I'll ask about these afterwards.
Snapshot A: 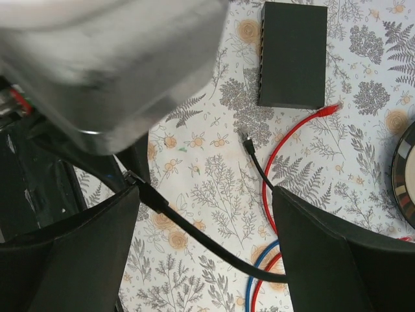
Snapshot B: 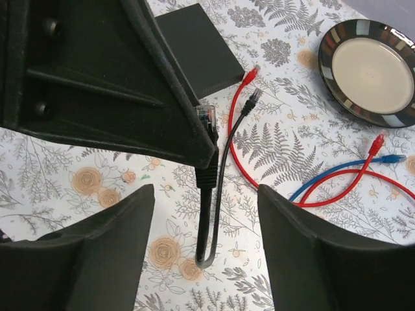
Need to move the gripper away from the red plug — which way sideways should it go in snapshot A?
left
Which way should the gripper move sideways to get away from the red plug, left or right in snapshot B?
left
